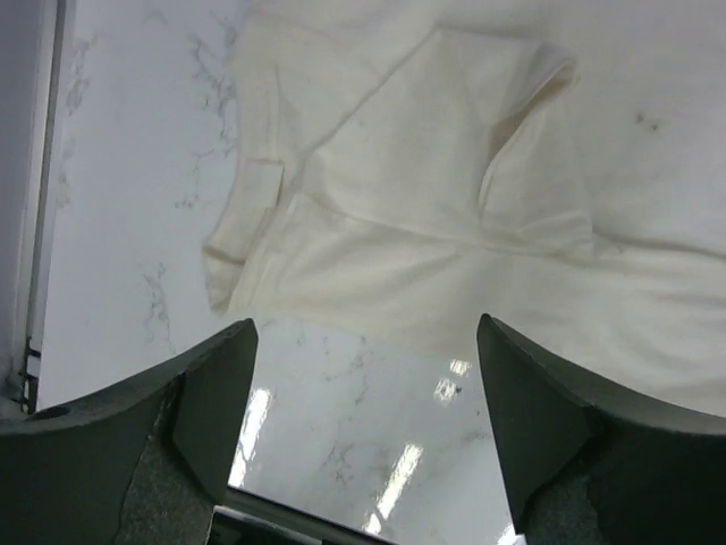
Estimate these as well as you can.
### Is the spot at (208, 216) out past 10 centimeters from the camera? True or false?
true

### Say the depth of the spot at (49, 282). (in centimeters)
Roughly 36.3 centimeters.

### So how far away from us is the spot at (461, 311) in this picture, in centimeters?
It's 33.2 centimeters away.

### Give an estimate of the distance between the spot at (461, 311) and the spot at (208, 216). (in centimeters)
20.0 centimeters

